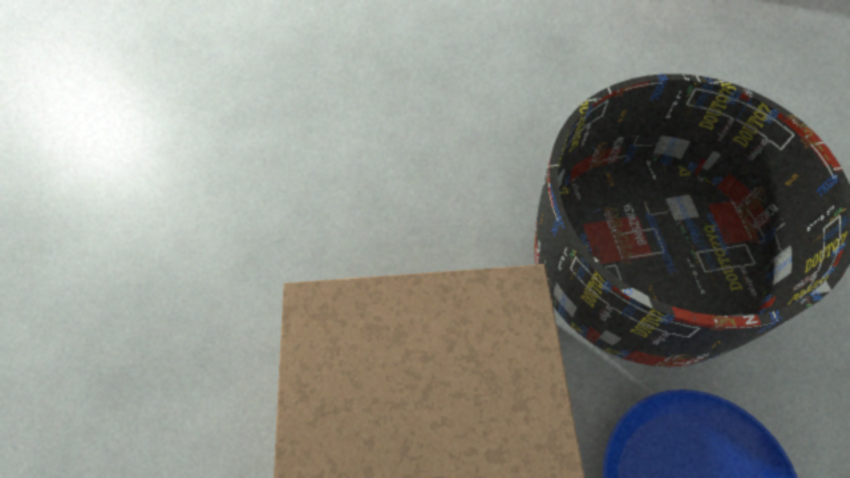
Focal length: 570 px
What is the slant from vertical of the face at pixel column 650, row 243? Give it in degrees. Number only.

90

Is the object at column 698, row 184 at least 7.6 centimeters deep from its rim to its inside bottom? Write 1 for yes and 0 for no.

0

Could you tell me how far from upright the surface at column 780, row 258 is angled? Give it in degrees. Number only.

4

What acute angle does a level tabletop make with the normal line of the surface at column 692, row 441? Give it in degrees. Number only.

90

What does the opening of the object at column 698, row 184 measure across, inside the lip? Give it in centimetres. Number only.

10.4

